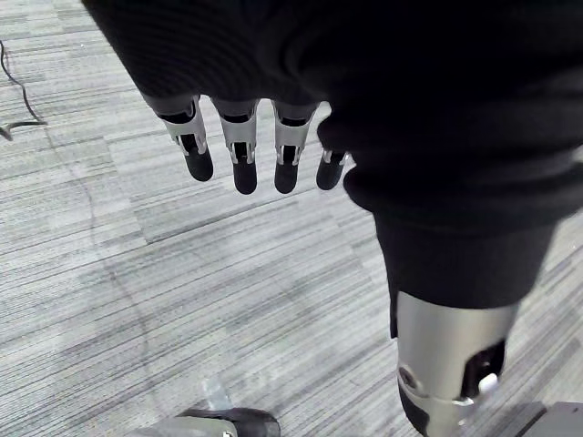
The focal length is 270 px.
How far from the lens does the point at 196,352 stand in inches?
21.21

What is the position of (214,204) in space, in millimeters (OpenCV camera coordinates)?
(-206, -57, 675)

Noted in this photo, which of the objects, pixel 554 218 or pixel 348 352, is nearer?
pixel 554 218

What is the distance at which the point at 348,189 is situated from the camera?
3.51 inches

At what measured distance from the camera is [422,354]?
0.342ft

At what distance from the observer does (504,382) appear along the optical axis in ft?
2.226

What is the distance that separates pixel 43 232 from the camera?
1.680ft

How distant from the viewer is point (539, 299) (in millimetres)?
818

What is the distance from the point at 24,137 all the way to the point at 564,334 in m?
1.452

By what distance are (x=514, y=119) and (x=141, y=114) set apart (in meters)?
0.789

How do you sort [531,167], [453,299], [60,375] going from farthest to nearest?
[60,375] > [453,299] > [531,167]

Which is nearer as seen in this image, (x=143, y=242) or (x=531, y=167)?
(x=531, y=167)

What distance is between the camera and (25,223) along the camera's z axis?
1.673 feet

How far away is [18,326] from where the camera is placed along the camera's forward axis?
0.467 metres

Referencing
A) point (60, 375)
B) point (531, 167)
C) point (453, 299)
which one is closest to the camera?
point (531, 167)

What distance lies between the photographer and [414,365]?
0.357ft

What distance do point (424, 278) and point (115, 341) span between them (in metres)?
0.601

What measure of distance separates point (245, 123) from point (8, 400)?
0.644 meters

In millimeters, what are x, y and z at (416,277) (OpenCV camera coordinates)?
(40, 17, 93)

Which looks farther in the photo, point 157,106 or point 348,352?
point 348,352

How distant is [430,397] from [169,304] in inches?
21.85

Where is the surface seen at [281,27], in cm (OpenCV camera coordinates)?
(-0.3, -3.4, 4.7)

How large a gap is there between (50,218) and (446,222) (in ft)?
2.238
